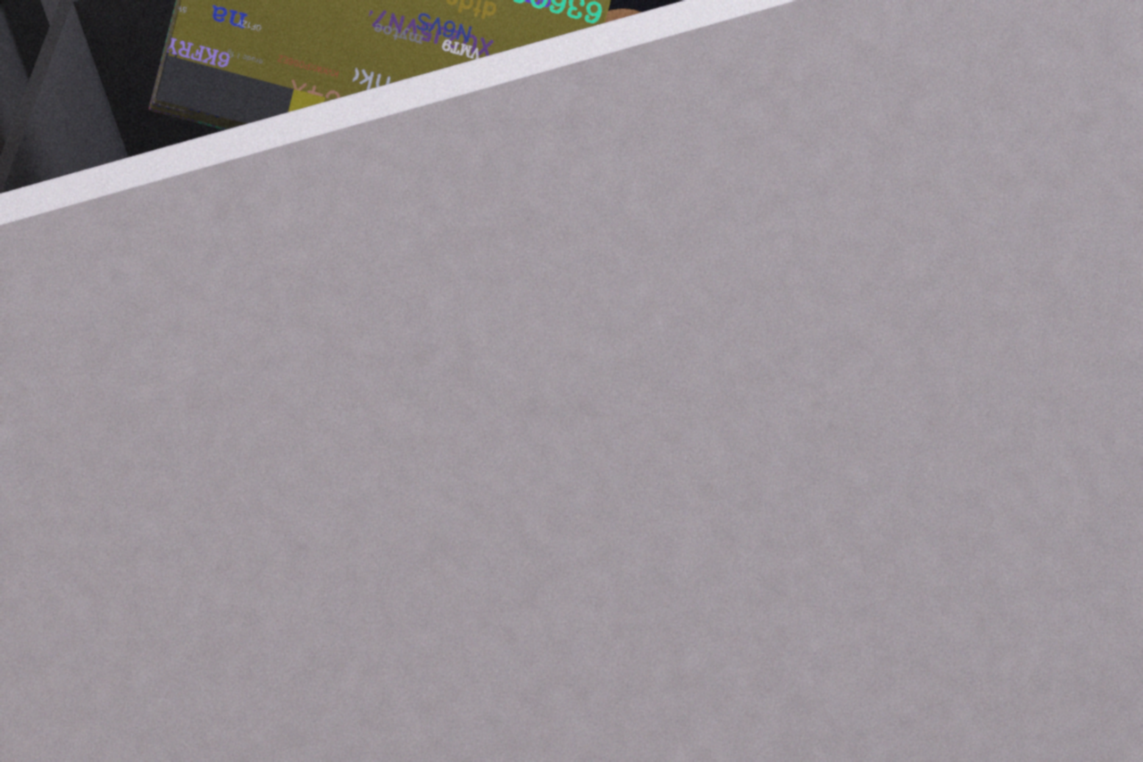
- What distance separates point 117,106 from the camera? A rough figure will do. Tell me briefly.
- Around 6ft.
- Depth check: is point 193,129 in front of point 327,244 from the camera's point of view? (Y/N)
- N
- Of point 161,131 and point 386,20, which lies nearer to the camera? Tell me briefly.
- It's point 386,20.
